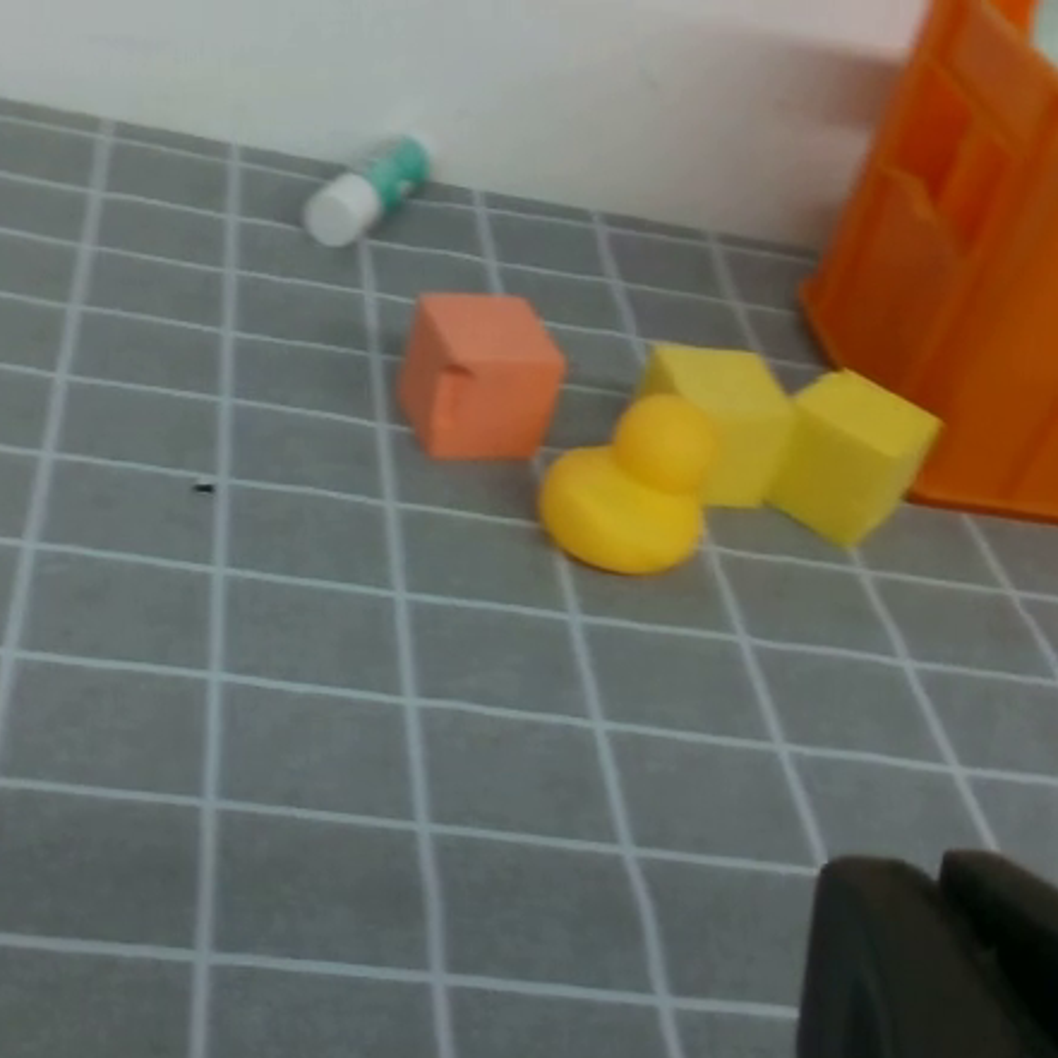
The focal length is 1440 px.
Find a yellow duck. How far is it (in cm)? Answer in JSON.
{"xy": [620, 505], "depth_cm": 42.3}
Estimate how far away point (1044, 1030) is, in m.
0.084
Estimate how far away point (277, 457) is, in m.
0.438
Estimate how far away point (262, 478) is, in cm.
42.8
